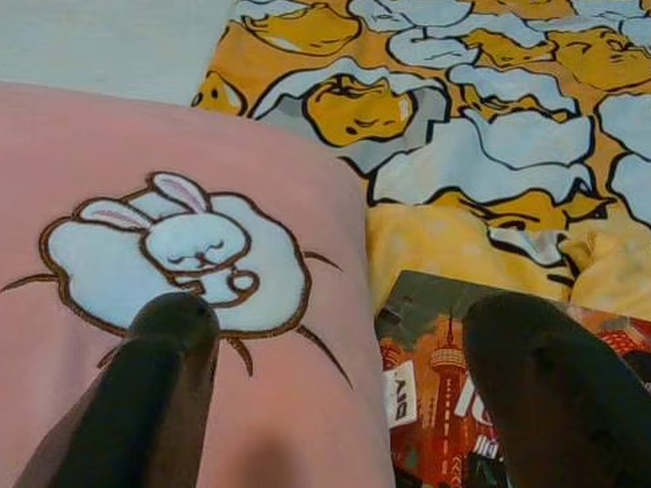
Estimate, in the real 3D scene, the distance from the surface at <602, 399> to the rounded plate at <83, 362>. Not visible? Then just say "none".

none

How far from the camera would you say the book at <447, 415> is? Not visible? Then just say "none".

Approx. 24.8 cm.

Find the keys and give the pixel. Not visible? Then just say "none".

none

